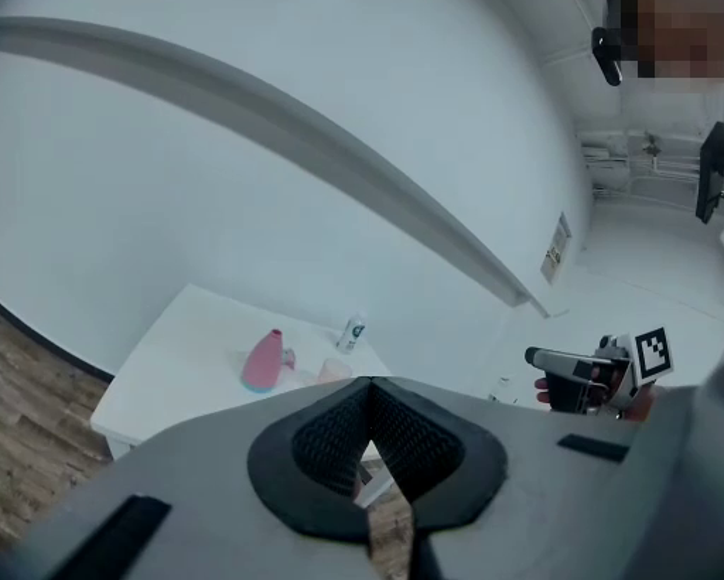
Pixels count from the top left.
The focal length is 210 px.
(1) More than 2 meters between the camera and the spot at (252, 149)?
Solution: no
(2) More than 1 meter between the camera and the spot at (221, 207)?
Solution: no
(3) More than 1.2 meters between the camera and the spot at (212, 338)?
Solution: no
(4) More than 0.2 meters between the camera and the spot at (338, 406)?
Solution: no
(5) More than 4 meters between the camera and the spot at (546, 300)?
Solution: no
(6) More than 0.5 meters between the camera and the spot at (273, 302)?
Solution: yes
